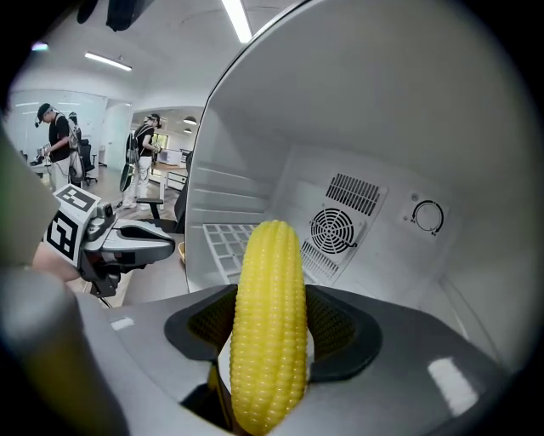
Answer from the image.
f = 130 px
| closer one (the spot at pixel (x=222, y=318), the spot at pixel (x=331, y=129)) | the spot at pixel (x=222, y=318) |
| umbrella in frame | no |
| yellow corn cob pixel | (x=270, y=320) |
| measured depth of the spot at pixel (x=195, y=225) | 24.9cm |
